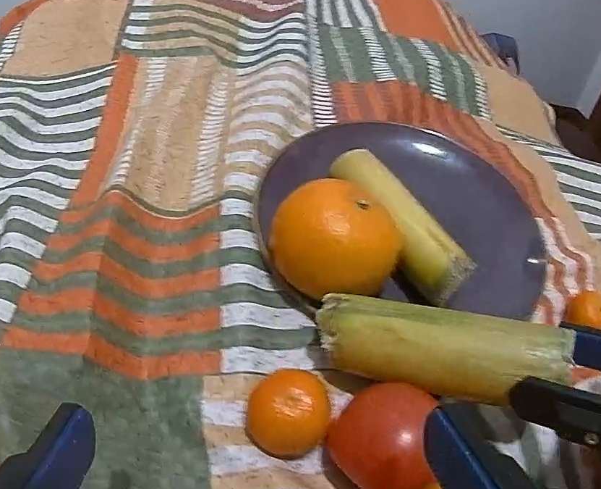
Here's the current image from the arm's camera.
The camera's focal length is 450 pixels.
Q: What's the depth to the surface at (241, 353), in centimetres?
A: 20.9
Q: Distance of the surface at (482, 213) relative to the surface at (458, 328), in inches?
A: 6.0
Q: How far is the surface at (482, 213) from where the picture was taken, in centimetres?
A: 30.0
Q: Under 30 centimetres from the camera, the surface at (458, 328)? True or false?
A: true
